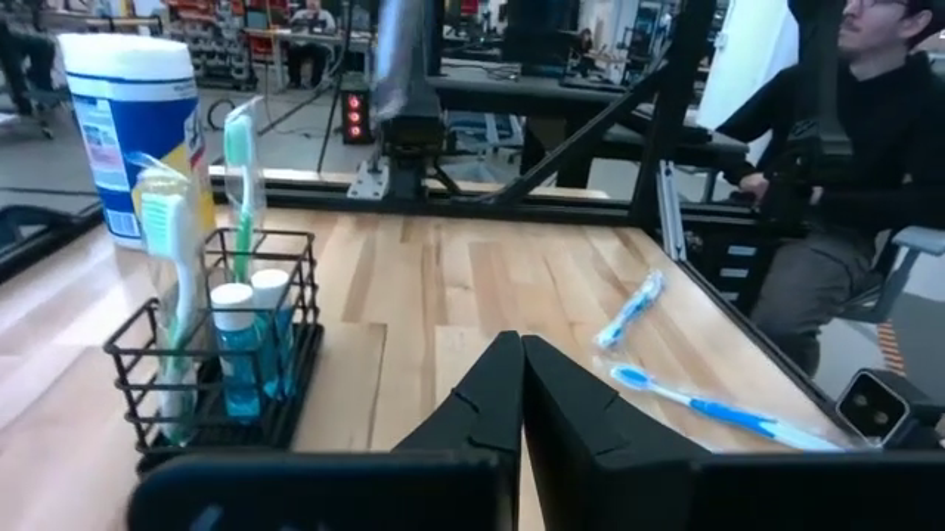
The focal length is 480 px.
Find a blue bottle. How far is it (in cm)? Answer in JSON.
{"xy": [270, 279], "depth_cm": 29.8}
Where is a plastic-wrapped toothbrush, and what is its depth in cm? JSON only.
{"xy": [609, 339], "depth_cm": 44.3}
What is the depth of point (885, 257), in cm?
136.5
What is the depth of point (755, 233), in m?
0.723
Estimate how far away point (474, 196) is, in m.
0.700
